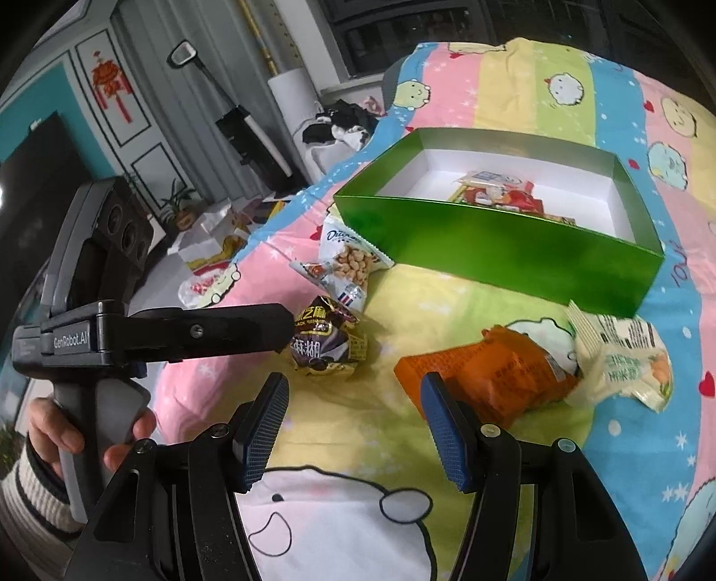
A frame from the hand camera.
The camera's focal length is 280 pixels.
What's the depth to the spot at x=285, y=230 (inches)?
Somewhere near 13.0 inches.
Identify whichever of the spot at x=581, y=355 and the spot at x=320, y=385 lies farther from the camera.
The spot at x=320, y=385 is more distant.
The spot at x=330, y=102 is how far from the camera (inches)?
Its depth is about 41.2 inches.
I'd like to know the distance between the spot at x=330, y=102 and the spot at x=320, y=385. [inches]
My estimate is 52.7 inches.
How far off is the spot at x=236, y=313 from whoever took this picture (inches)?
The depth is 3.8 inches.
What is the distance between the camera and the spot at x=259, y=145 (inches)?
I'd estimate 41.9 inches.
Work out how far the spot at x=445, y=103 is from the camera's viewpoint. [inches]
It's about 16.6 inches away.
